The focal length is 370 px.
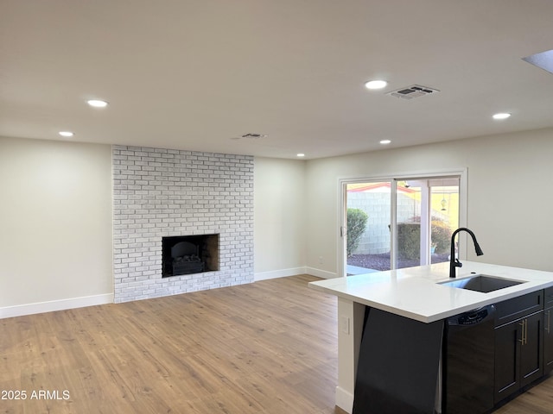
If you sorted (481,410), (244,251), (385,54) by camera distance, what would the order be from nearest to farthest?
(385,54) → (481,410) → (244,251)

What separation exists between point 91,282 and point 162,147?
89.4 inches

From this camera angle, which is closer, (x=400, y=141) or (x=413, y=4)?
(x=413, y=4)

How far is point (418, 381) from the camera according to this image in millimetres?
2256

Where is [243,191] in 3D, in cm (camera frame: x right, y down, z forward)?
(-61, -30, 683)

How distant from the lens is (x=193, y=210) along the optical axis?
6.27 meters

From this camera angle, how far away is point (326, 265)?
23.7 ft

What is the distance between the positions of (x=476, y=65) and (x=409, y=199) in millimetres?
3882

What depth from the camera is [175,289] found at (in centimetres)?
609

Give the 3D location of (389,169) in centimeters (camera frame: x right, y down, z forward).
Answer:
(182, -61, 596)

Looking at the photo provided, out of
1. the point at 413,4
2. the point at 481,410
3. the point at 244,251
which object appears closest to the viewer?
the point at 413,4

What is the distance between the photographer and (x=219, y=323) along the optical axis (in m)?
4.65

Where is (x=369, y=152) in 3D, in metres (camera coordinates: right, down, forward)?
(1.57, -0.93, 6.26)

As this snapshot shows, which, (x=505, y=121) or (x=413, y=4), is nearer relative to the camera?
(x=413, y=4)

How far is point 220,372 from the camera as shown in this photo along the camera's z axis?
130 inches

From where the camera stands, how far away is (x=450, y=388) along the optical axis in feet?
7.64

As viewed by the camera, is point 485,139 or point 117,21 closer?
point 117,21

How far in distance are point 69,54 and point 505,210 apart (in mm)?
4724

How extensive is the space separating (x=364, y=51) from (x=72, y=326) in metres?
4.56

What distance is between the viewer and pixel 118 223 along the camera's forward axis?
5.54 metres

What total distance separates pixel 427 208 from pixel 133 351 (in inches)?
175

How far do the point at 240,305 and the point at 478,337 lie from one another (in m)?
3.53

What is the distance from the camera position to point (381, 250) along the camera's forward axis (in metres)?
6.36
